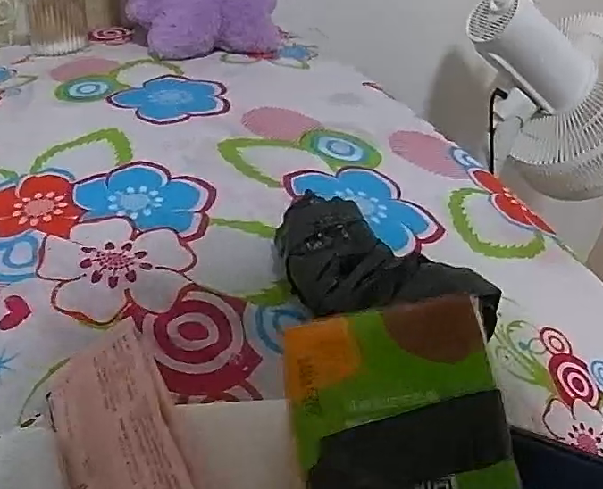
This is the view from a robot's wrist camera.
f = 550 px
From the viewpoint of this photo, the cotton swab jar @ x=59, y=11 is 435 millimeters away.
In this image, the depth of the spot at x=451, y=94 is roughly 814 millimeters.
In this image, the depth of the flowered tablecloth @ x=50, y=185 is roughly 270 millimeters.
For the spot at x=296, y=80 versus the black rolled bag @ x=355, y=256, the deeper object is the spot at x=296, y=80.
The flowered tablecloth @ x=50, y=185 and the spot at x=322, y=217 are 146 millimeters apart.
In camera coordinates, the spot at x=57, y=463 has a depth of 129 millimeters.
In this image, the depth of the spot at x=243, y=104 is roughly 372 millimeters.
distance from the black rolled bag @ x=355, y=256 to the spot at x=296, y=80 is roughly 264 millimeters
